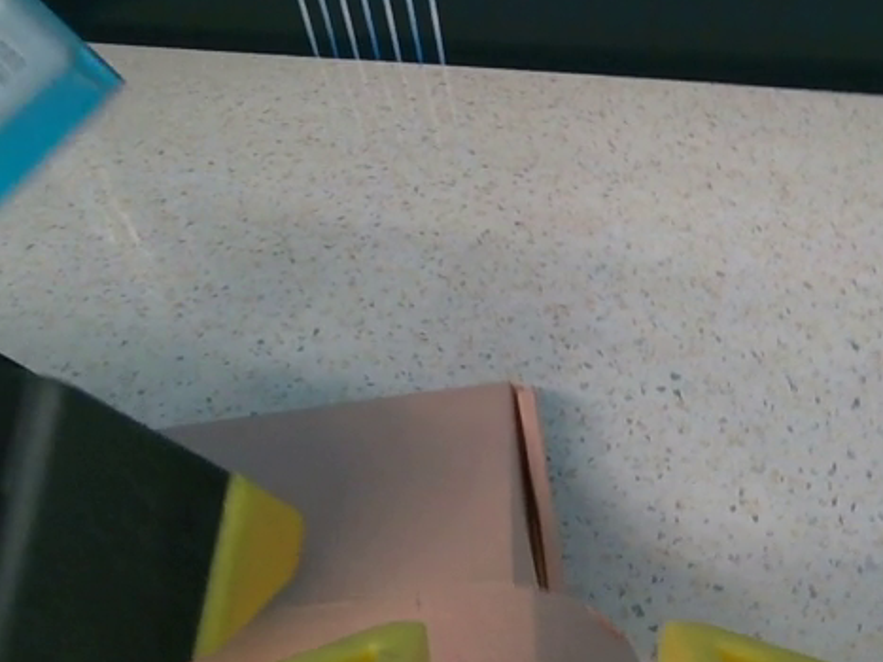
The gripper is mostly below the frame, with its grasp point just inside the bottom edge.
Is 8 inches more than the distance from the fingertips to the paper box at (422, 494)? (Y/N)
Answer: Y
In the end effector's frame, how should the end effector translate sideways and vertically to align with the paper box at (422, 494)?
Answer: 1.3 inches to the left; 2.0 inches down
